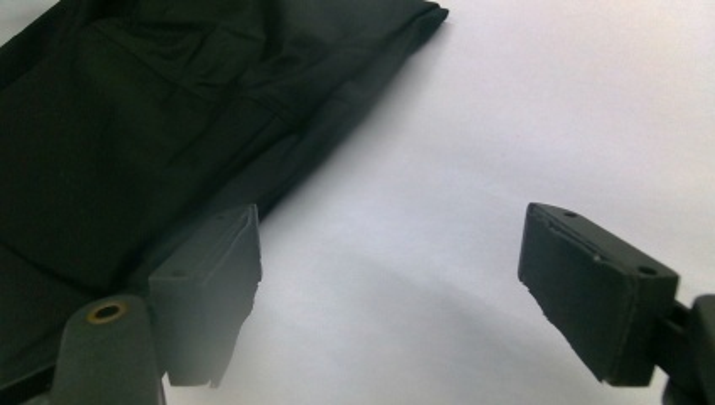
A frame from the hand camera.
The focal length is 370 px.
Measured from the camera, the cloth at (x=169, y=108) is 21.7 cm away.
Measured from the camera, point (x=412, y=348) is 13.3 cm away.
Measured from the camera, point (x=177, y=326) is 6.5 cm away.
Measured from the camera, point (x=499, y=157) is 17.3 cm away.
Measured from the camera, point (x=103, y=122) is 21.2 cm away.
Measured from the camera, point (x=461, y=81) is 20.3 cm away.
